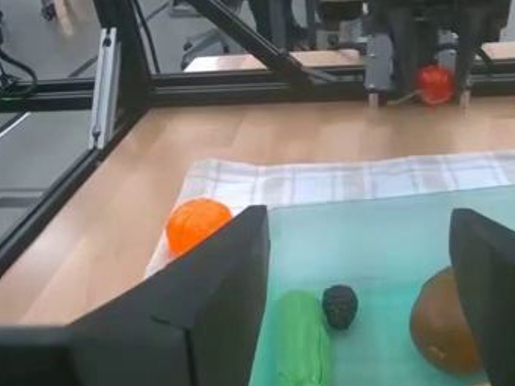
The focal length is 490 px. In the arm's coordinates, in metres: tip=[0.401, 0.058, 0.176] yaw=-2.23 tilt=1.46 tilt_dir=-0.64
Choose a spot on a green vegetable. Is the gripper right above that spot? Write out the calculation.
Green vegetable: at (303, 349)
Where the gripper would land: below the image
Gap right in the image ≈ -0.030 m
Gap up in the image ≈ 0.104 m
Image right, in the arm's axes = (cos(yaw), sin(yaw)) = (cos(-2.23), sin(-2.23)) = (-0.612, -0.790)
Image up, in the arm's axes = (-sin(yaw), cos(yaw)) = (0.790, -0.612)
Move = gap right × image right + gap up × image up = -0.030 × (-0.612, -0.790) + 0.104 × (0.790, -0.612) = (0.101, -0.040) m
Goal = tip + move = (0.401, 0.058) + (0.101, -0.040) = (0.502, 0.018) m
Distance to move = √(0.101² + (-0.040)²) = 0.109 m
Lined up (within 0.02 m)? 0.109 ≥ 0.02, so no
